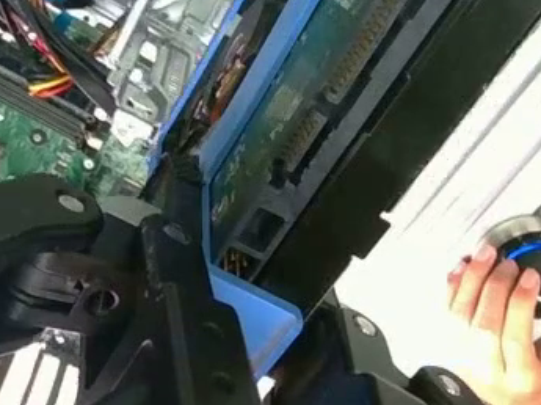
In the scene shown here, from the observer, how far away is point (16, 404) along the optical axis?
43.4cm

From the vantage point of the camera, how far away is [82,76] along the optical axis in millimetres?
330

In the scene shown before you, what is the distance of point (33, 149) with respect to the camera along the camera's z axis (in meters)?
0.420

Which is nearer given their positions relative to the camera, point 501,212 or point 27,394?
point 27,394

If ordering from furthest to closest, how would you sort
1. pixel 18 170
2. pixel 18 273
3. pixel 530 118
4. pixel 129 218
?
pixel 530 118
pixel 18 170
pixel 129 218
pixel 18 273

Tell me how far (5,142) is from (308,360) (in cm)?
35.9

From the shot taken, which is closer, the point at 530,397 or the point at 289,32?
the point at 289,32

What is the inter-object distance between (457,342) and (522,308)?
0.196 feet

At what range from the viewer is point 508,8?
100mm

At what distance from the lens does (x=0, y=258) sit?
0.283ft

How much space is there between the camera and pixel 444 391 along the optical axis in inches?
4.55

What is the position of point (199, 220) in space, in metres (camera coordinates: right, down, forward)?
(-0.014, 0.004, 0.124)

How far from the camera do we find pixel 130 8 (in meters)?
0.263

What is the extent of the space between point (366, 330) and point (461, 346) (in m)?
0.389

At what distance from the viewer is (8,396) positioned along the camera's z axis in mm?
436

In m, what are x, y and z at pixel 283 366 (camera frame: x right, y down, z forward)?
(0.003, 0.034, 0.127)

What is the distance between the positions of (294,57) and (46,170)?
340 mm

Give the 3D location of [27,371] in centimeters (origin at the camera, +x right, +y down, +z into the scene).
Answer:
(-19.2, 13.3, 46.7)

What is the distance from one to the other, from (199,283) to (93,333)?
0.021 m

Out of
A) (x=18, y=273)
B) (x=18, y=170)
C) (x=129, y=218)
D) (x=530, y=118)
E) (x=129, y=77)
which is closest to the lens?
(x=18, y=273)

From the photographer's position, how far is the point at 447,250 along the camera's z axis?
50.5 cm

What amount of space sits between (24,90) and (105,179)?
8.2 cm

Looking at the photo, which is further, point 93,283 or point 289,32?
point 289,32
